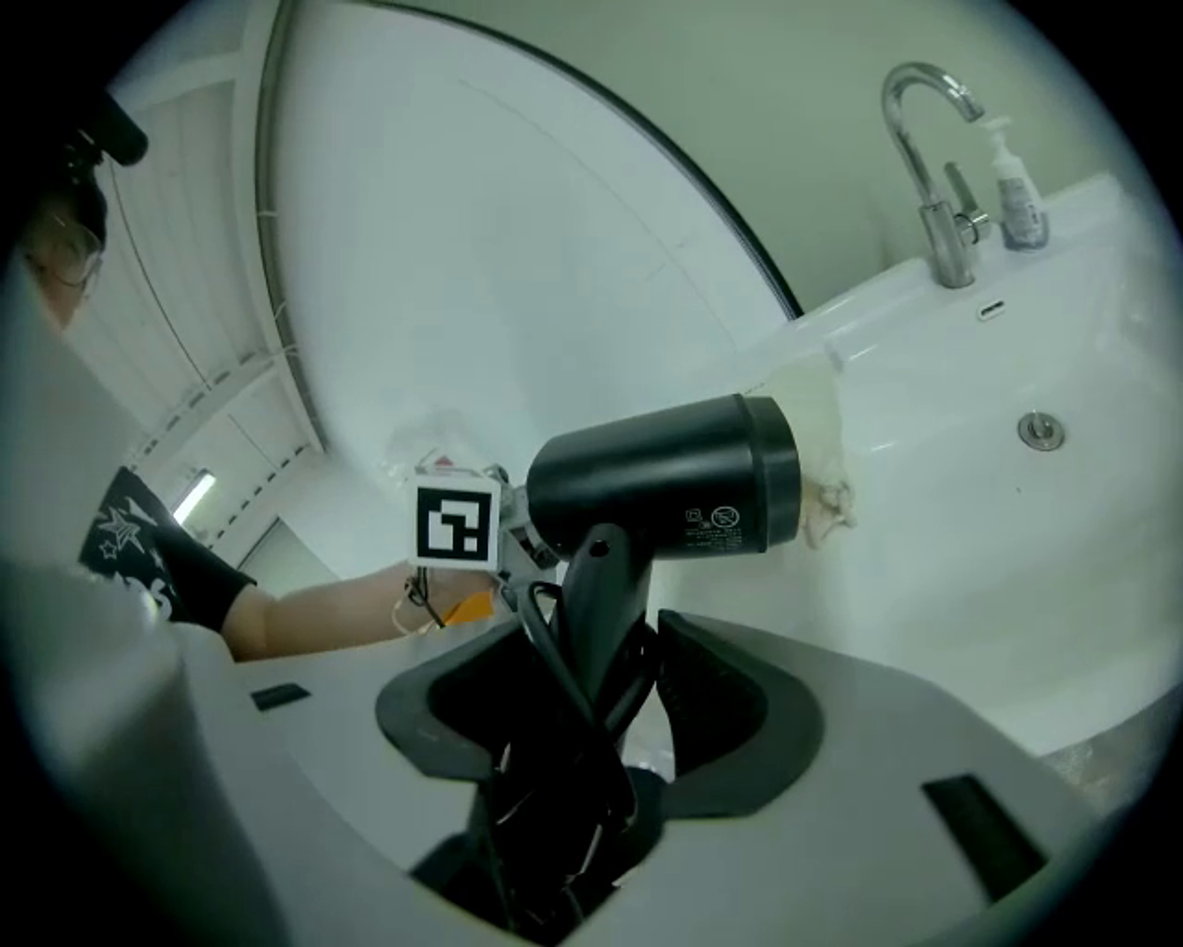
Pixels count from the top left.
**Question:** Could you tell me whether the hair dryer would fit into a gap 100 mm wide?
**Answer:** Yes

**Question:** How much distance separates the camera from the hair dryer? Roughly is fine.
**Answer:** 109 mm

